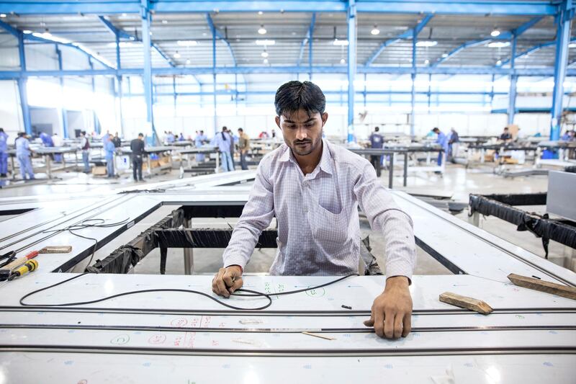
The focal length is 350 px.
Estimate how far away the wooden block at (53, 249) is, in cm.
161.4
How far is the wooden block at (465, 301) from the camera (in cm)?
107.2
